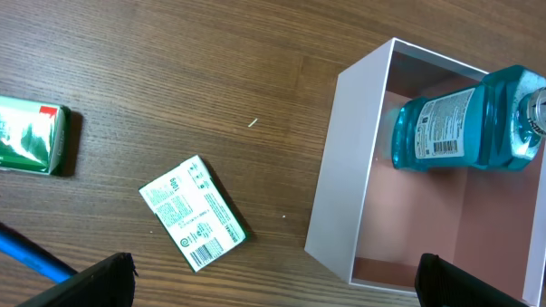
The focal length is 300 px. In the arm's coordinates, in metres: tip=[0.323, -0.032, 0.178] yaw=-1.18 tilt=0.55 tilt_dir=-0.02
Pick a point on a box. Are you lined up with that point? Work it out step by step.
Box: pixel (195, 215)
Going straight down, the gripper lands at: (230, 210)
Gap right in the picture ≈ -0.030 m
Gap up in the picture ≈ -0.004 m
Picture right, in the arm's axes = (cos(yaw), sin(yaw)) = (cos(-1.18), sin(-1.18)) = (0.381, -0.925)
Picture up, in the arm's axes = (-sin(yaw), cos(yaw)) = (0.925, 0.381)
Move = gap right · picture right + gap up · picture up = -0.030 · (0.381, -0.925) + (-0.004) · (0.925, 0.381) = (-0.015, 0.026) m
Goal = tip + move = (0.323, -0.032) + (-0.015, 0.026) = (0.308, -0.006) m
Distance to move = √((-0.015)² + 0.026²) = 0.030 m
Lined up (within 0.02 m)? 0.030 ≥ 0.02, so no
